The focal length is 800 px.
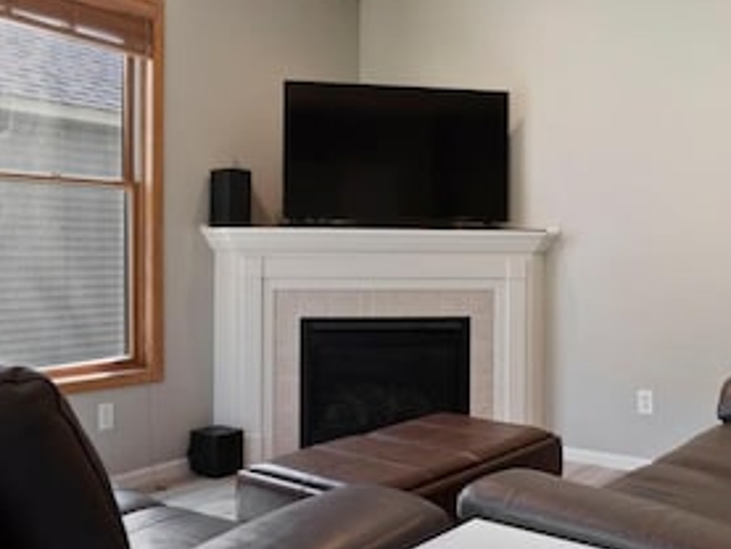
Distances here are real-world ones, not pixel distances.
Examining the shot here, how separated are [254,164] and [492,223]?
1322 mm

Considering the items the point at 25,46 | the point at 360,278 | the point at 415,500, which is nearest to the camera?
the point at 415,500

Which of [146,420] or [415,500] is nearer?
[415,500]

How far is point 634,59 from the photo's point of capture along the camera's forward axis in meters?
4.01

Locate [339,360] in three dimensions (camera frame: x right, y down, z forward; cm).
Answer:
(-14, 43, 407)

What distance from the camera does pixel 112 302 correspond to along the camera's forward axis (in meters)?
3.71

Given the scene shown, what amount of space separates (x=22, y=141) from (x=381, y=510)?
2627mm

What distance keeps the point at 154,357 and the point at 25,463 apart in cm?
288

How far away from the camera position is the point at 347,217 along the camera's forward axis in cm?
417

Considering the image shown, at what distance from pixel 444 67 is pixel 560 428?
2.13 meters

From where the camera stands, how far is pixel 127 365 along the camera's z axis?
3722 mm

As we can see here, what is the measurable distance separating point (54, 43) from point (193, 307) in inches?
54.9

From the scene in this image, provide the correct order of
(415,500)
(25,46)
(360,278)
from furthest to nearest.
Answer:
1. (360,278)
2. (25,46)
3. (415,500)

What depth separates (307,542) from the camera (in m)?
1.32

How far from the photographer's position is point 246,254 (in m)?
3.93

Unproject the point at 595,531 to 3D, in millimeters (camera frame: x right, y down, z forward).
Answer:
(414, 466, 1482)

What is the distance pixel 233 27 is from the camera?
4119mm

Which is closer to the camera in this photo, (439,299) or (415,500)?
(415,500)

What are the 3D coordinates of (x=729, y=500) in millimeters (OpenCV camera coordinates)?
(896, 556, 2026)

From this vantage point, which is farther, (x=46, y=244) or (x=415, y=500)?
(x=46, y=244)

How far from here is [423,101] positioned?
13.9 ft

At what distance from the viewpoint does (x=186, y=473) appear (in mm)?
3839

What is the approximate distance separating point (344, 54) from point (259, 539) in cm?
397
